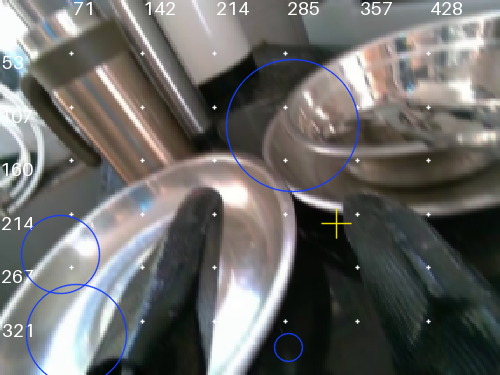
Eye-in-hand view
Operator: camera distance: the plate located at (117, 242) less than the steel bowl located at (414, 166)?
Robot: No.
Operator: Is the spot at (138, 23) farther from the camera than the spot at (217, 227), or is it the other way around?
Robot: spot at (138, 23)
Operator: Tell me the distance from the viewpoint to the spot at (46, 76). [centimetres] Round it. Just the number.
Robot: 25
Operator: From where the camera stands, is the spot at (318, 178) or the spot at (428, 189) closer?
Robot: spot at (428, 189)
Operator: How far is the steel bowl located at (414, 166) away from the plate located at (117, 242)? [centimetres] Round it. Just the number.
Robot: 21
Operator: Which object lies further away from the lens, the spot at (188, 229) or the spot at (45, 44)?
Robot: spot at (45, 44)
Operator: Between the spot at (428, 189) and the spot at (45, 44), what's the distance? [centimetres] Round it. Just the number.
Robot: 28
